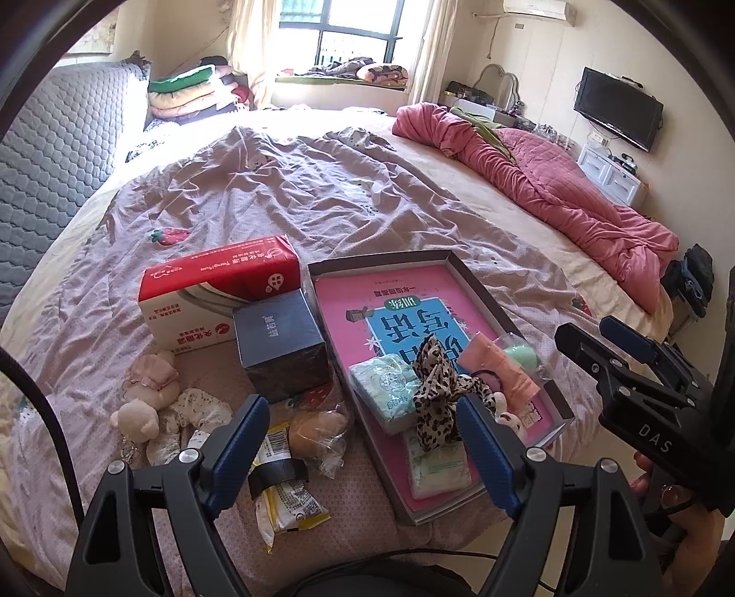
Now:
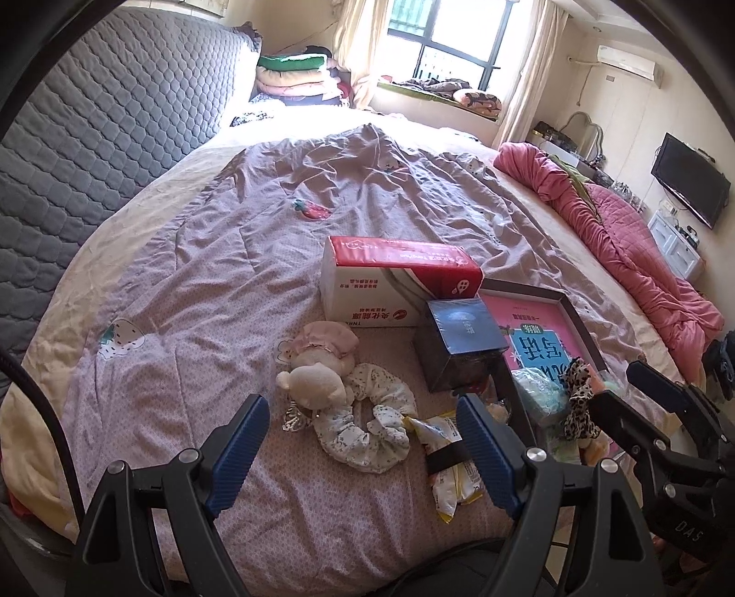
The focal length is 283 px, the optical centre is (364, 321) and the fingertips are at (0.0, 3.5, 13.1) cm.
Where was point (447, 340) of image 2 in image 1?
[242, 351]
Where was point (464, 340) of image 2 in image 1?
[266, 347]
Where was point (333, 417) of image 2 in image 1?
[162, 447]
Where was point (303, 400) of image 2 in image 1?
[126, 436]
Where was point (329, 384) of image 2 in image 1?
[140, 418]
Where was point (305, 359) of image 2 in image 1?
[128, 396]
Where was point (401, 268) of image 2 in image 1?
[196, 285]
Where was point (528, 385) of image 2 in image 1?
[369, 382]
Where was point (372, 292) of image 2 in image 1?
[180, 316]
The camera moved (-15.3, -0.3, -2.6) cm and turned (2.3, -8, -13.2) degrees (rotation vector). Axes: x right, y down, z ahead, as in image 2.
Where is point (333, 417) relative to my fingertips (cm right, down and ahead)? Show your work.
Same point in image 1: (162, 447)
Lens distortion: too large to triangulate
Depth by eye ≈ 23.7 cm
Right of the camera ≈ -2.7 cm
Down from the camera ≈ 8.5 cm
From the fingertips = (right, down, depth) - fingertips = (-2.7, 8.5, 23.7) - (0.0, 3.5, 13.1) = (-2.7, 5.0, 10.6) cm
If I closed now, would that point be between the fingertips? no
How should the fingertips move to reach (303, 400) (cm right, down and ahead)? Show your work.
Same point in image 1: (126, 436)
Lens distortion: too large to triangulate
Depth by eye ≈ 21.8 cm
Right of the camera ≈ -4.9 cm
Down from the camera ≈ 6.4 cm
From the fingertips = (right, down, depth) - fingertips = (-4.9, 6.4, 21.8) - (0.0, 3.5, 13.1) = (-4.9, 2.9, 8.7) cm
If I closed now, would that point be between the fingertips? no
